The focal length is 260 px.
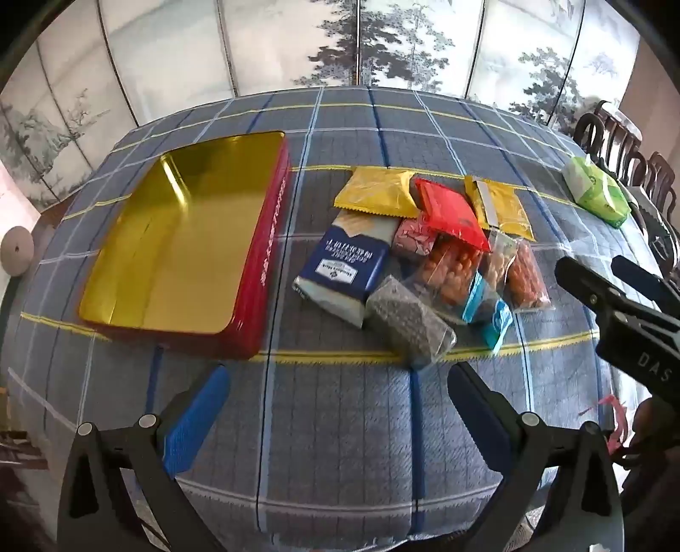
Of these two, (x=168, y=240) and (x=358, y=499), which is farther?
(x=168, y=240)

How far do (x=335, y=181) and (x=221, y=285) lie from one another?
16.5 cm

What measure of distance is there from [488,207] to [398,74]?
0.901 meters

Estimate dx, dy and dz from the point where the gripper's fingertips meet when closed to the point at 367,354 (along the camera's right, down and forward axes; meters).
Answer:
(0.021, 0.012, 0.050)

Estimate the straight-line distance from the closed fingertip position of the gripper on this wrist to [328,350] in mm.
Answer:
54

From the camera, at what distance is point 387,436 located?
150 millimetres

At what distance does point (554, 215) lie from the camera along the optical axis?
0.260 metres

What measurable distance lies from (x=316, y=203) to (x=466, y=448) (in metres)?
0.254

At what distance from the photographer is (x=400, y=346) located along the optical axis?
0.163m

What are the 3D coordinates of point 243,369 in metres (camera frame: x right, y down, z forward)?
(-0.070, 0.059, 0.176)

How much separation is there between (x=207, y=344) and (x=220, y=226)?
14.2cm

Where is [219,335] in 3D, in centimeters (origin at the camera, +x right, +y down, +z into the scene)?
(-6.9, 2.7, 13.9)

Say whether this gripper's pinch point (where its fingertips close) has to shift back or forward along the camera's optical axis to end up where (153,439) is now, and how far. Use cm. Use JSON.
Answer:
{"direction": "back", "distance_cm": 7.7}

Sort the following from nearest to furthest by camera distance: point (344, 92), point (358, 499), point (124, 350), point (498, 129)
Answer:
1. point (358, 499)
2. point (124, 350)
3. point (498, 129)
4. point (344, 92)

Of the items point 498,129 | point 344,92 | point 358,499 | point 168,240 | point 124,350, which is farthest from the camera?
point 344,92

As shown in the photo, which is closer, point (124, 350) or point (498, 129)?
point (124, 350)

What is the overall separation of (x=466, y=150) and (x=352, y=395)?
1.198ft

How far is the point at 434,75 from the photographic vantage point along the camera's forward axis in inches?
29.11

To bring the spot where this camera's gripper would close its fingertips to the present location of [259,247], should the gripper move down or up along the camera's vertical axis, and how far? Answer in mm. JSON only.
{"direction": "up", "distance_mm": 64}

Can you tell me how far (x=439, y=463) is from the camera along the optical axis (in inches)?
5.37

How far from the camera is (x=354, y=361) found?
0.585ft

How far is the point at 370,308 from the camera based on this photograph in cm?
16.6

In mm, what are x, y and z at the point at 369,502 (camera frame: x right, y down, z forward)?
(19, 135, 124)

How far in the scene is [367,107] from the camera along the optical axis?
0.386 metres

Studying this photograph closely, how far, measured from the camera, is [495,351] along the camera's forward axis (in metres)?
0.172

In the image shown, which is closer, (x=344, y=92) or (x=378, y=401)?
(x=378, y=401)

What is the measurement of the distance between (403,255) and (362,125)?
0.262 metres
